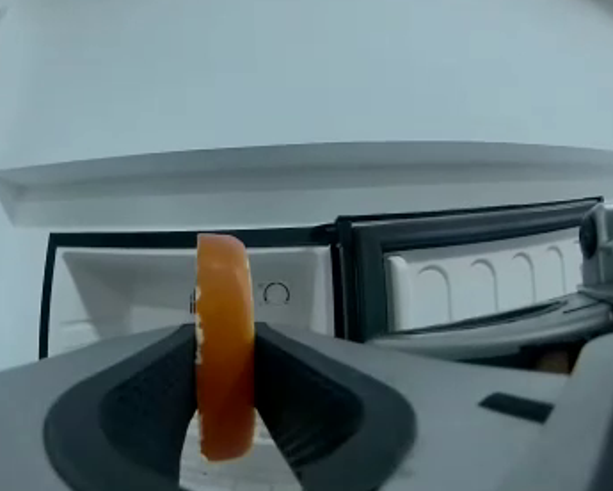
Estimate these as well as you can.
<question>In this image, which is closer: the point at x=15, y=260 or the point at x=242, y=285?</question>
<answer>the point at x=242, y=285</answer>
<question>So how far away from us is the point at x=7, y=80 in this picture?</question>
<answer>40.9 centimeters</answer>
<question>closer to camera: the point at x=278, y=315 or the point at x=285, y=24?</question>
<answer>the point at x=278, y=315</answer>
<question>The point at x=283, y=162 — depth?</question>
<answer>65.6 centimeters</answer>
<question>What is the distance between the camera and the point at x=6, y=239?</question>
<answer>51.2 centimeters</answer>
